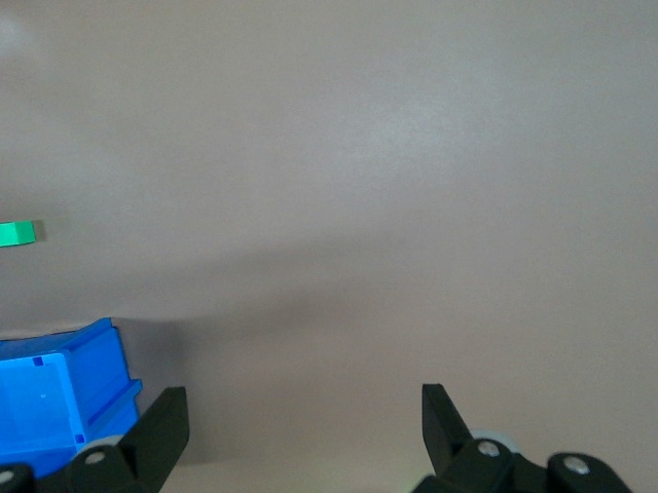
The distance from the green cube at (x=19, y=232) to the spot at pixel (x=96, y=217) is 109 mm.
From the viewpoint of this photo, the spot at pixel (x=558, y=146) is 577 mm away.
The vector from the spot at pixel (x=619, y=414) to the spot at pixel (x=569, y=463) has a length of 715 mm.
The spot at pixel (x=474, y=134) is at a depth of 580 mm.
Looking at the spot at pixel (x=569, y=463) and the spot at pixel (x=70, y=20), the one further back is the spot at pixel (x=70, y=20).
The green cube at (x=19, y=232) is at a depth of 604 mm.
In this image, the depth of the spot at pixel (x=619, y=414) is roughly 640 mm.
